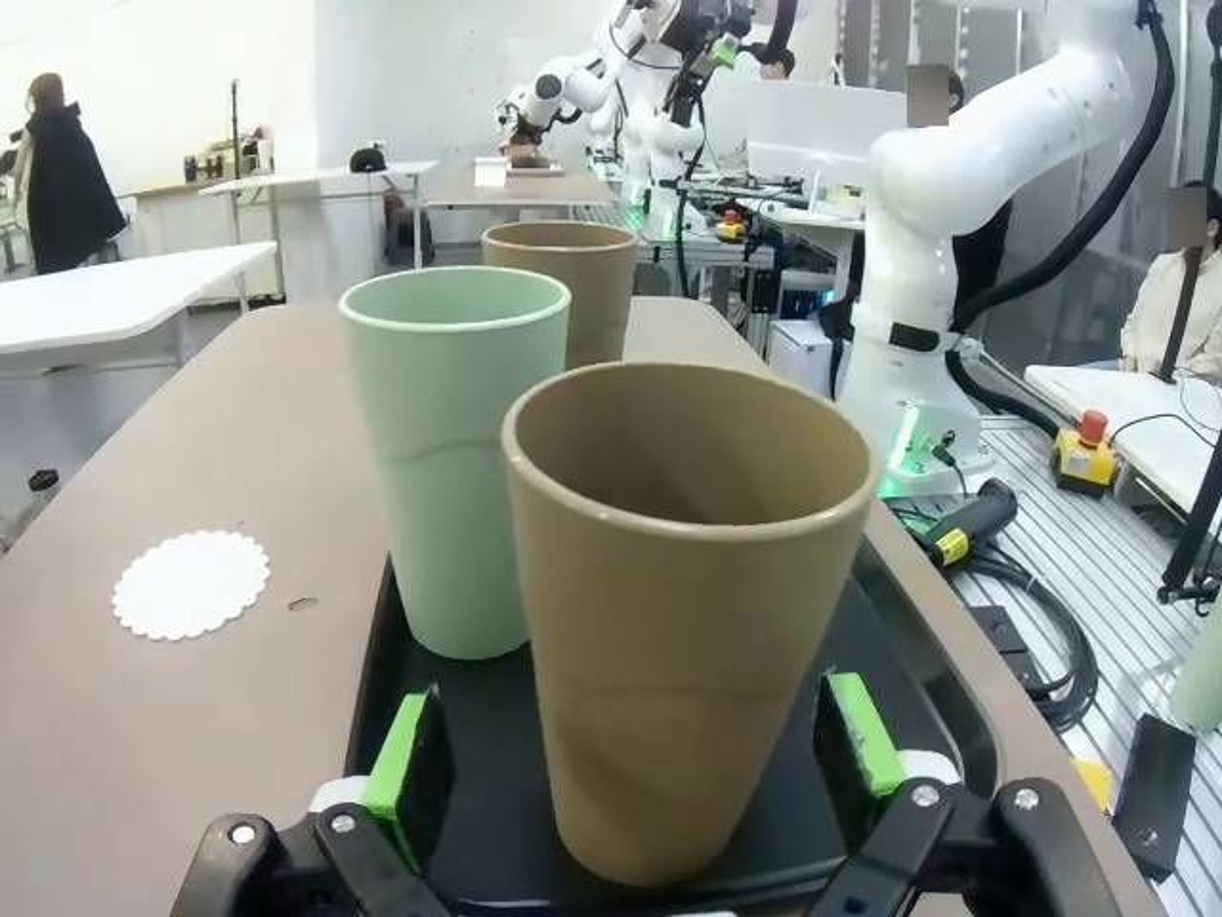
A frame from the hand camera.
What's the minimum gripper opening that fits around the brown cup near (694, 497) in centimetres? -> About 7.1 centimetres
Let me know the depth of the black tray. [centimetres] -> About 21.5 centimetres
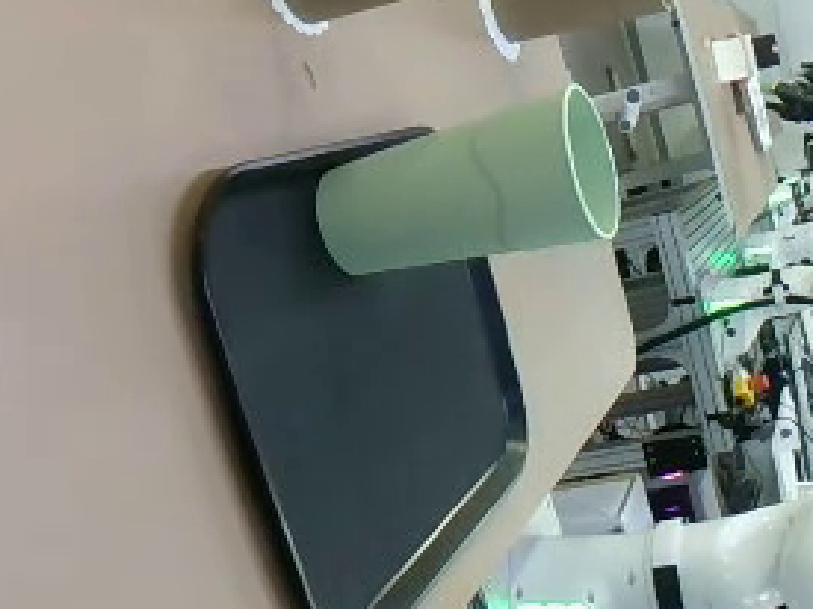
What's the minimum gripper opening that fits around the mint cup in centimetres? -> About 7.0 centimetres
Let me know the depth of the mint cup. [centimetres] -> About 55.2 centimetres
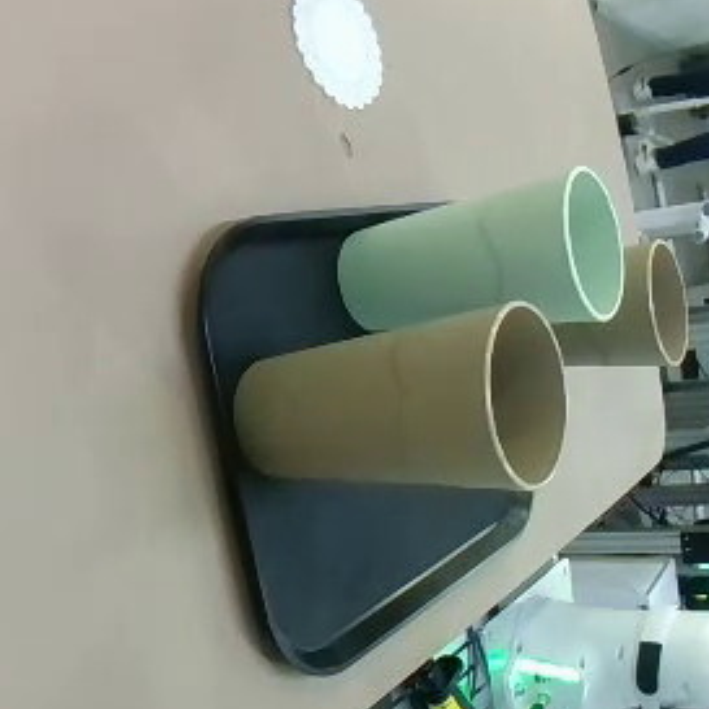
Let me know the depth of the black tray. [centimetres] -> About 57.2 centimetres
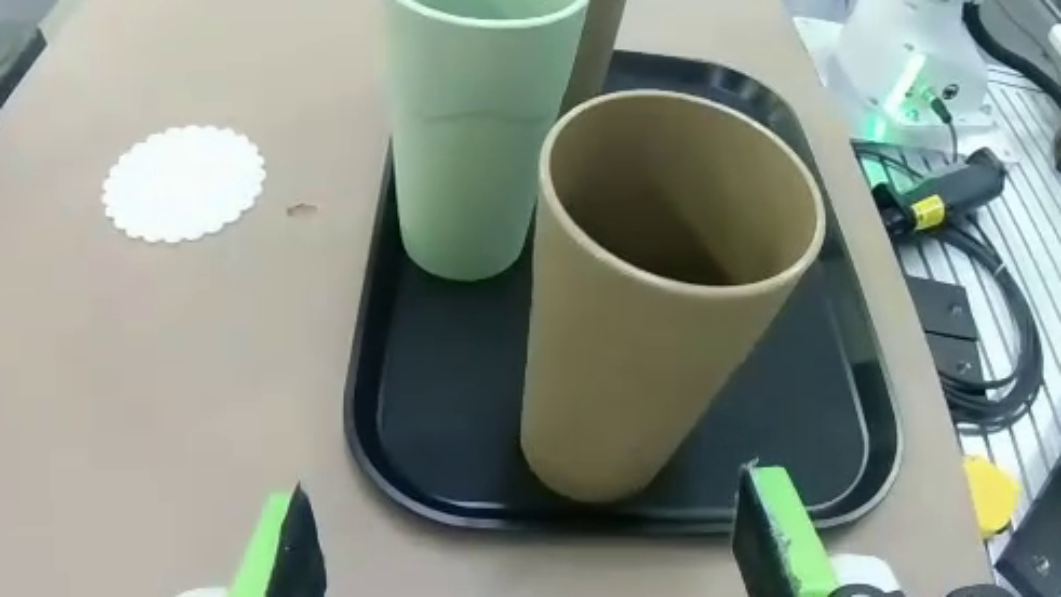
Let me know the depth of the mint cup near (500, 50). [centimetres] -> About 28.2 centimetres
